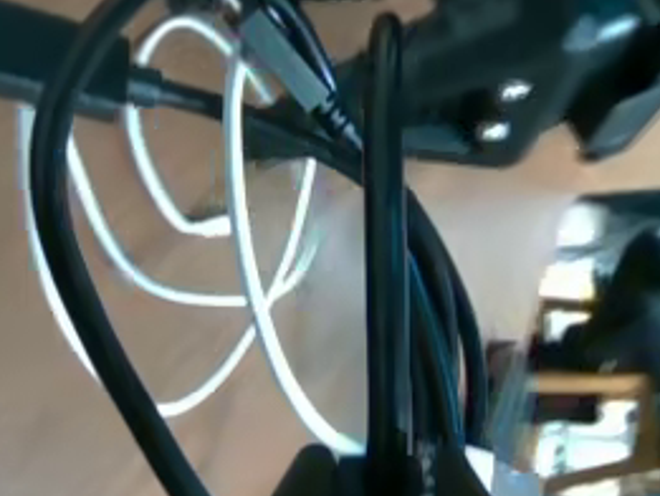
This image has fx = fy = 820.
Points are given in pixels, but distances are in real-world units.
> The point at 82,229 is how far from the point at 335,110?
About 16.3 centimetres.
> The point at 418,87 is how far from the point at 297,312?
About 26.4 centimetres.
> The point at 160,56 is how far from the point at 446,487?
About 29.7 centimetres.
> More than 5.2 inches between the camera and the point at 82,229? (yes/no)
yes
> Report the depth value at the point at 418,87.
Estimated at 17.5 centimetres.
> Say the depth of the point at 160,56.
The depth is 34.8 centimetres.
